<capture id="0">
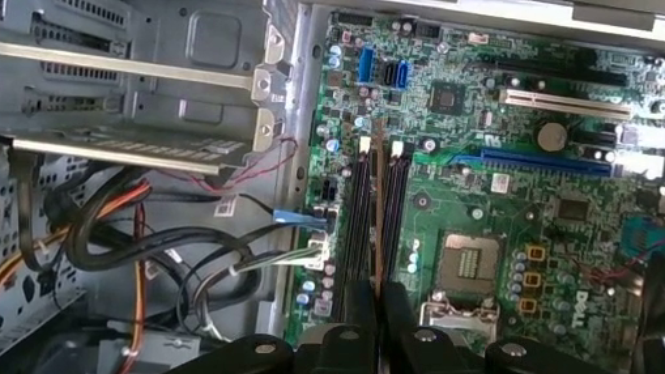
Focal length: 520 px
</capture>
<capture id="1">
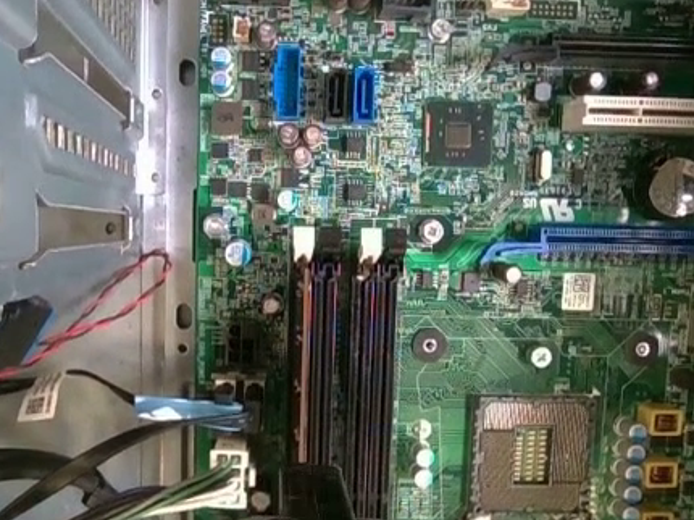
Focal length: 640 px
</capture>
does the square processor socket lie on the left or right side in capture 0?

right

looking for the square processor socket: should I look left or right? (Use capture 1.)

right

